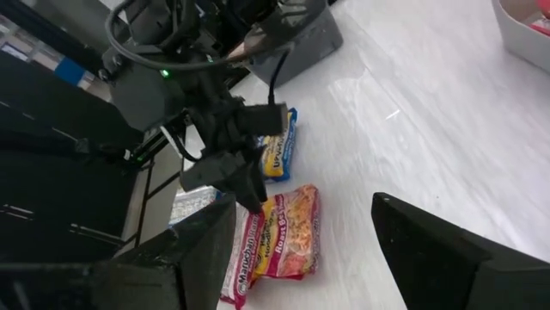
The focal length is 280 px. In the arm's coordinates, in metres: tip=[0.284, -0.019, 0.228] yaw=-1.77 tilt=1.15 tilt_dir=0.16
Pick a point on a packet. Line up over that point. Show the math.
Packet: pixel (289, 241)
Going straight down, the gripper lands at: (444, 300)
Offset right in the picture ≈ -0.147 m
Offset up in the picture ≈ 0.081 m
Picture right, in the arm's axes = (cos(yaw), sin(yaw)) = (cos(-1.77), sin(-1.77)) = (-0.198, -0.980)
Picture up, in the arm's axes = (-sin(yaw), cos(yaw)) = (0.980, -0.198)
Move = offset right × picture right + offset up × picture up = -0.147 × (-0.198, -0.980) + 0.081 × (0.980, -0.198) = (0.108, 0.128) m
Goal = tip + move = (0.284, -0.019) + (0.108, 0.128) = (0.392, 0.109) m
Length of the move = √(0.108² + 0.128²) = 0.167 m
Already lined up (within 0.02 m)? 0.167 ≥ 0.02, so no
